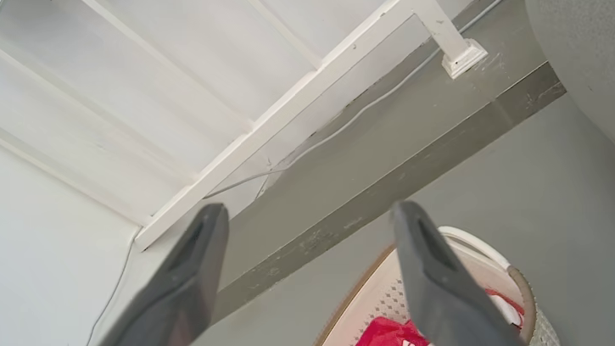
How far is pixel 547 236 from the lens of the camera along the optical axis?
0.550 m

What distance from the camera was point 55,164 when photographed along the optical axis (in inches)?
34.83

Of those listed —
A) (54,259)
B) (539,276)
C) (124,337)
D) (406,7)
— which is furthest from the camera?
(54,259)

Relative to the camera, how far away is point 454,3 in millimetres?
954

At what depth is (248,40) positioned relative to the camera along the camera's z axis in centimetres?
99.1

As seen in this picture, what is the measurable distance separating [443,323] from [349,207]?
0.725 metres

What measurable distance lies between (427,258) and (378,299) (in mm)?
494

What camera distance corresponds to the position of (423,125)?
0.766 metres

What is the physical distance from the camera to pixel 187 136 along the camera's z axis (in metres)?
1.139

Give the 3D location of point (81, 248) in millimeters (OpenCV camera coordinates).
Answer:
(-540, 180, 968)

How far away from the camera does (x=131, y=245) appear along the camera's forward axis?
1.028 metres

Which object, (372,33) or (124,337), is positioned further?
(372,33)

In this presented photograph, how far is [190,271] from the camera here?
84mm

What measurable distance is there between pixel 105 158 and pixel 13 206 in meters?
0.219

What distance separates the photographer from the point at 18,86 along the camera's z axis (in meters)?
0.879

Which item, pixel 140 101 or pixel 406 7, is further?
pixel 140 101

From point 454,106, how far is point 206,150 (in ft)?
2.245

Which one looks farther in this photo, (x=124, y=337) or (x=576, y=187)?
(x=576, y=187)

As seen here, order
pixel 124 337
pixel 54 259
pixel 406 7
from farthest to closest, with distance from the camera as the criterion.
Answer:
pixel 54 259 > pixel 406 7 > pixel 124 337

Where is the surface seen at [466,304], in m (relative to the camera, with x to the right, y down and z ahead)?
(0.029, 0.024, 0.077)

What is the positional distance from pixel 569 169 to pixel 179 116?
0.888 m

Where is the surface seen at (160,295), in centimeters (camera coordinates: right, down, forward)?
(-2.8, 2.4, 7.8)

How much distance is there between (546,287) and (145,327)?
1.828 feet
